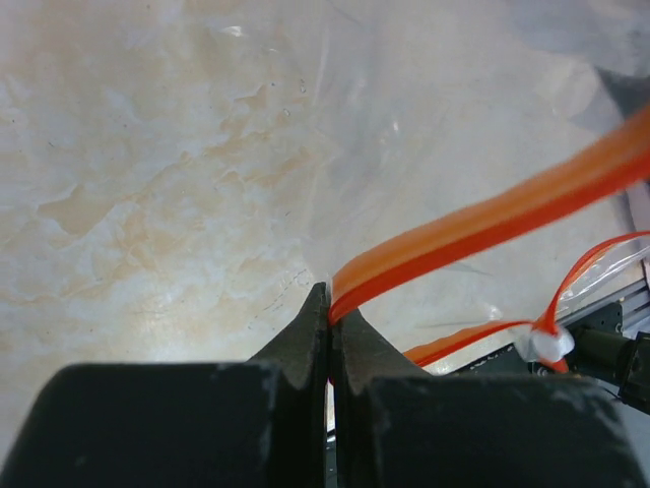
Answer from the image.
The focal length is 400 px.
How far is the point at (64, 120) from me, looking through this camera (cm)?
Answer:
It's 25.1 cm away.
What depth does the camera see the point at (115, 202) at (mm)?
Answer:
About 271 mm from the camera.
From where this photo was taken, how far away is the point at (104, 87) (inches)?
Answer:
10.2 in, roughly.
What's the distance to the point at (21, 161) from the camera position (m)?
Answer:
Close to 0.244 m.
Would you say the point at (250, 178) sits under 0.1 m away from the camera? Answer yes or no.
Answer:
No
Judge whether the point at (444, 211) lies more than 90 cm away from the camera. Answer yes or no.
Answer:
No
